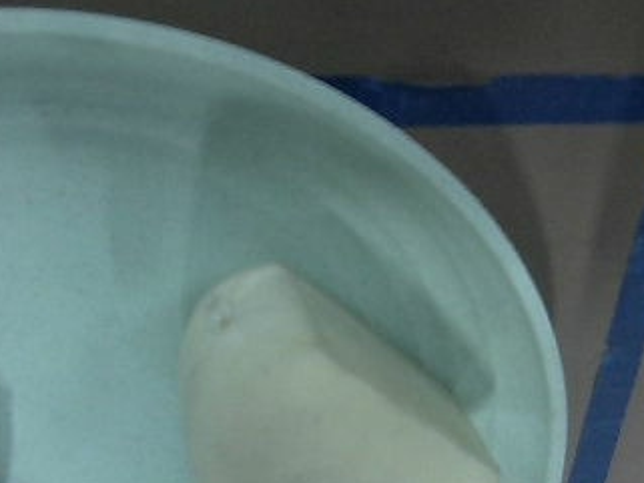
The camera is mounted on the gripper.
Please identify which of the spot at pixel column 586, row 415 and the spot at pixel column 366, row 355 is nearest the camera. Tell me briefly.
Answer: Should be the spot at pixel column 366, row 355.
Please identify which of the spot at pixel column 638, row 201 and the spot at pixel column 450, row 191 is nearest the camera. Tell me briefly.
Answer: Should be the spot at pixel column 450, row 191.
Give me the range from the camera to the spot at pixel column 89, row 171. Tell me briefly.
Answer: Looks like 16.3 centimetres.
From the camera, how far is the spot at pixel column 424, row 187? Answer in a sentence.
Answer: I'd say 15.4 centimetres.
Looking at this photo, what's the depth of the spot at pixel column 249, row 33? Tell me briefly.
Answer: Depth: 16.1 centimetres.
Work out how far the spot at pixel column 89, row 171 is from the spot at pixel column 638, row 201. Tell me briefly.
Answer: Roughly 10.9 centimetres.
